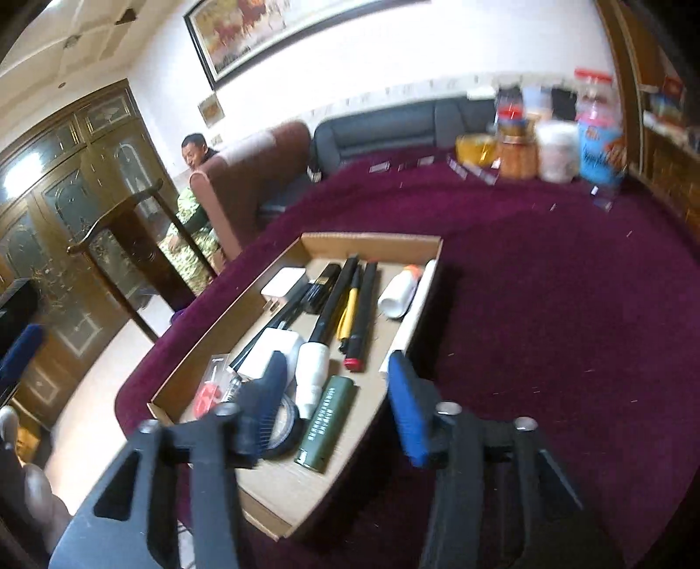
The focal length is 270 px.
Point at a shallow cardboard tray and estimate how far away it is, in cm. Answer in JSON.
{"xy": [372, 240], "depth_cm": 31.4}
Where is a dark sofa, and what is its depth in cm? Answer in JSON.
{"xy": [394, 126], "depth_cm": 133.0}
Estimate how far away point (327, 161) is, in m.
1.61
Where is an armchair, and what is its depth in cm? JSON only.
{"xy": [249, 174], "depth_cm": 137.5}
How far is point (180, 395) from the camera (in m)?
0.24
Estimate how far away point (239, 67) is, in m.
1.53
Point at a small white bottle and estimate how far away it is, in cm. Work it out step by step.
Pixel: (400, 289)
Edge pixels: (388, 284), (413, 298)
Size in the image = √((413 - 388)² + (298 - 284)²) = 29 px
Real size ≈ 2.8 cm
Distance from the camera = focal length · real size / size in the image = 270 · 2.8 / 29 = 26.1 cm
